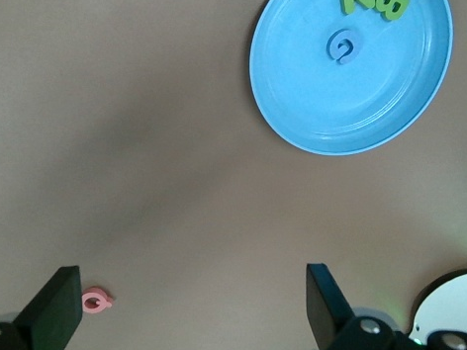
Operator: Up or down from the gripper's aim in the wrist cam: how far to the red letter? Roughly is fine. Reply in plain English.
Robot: About 0.17 meters down.
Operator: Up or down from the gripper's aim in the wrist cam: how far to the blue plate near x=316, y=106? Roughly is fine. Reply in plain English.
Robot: About 0.06 meters up.
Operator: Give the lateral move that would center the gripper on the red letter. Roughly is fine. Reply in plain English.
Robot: Close to 0.13 meters left.
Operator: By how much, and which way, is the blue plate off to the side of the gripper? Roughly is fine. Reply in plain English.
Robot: About 0.11 meters right, I think.
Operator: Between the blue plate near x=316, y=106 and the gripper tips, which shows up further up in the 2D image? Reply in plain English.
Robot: The blue plate near x=316, y=106 is further up in the 2D image.
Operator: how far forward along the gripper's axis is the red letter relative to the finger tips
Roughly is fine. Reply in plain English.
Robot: Estimated 0.28 meters.
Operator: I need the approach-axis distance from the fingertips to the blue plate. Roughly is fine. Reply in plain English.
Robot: Something like 0.23 meters.
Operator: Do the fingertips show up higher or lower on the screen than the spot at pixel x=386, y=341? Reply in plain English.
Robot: The fingertips are higher in the picture.
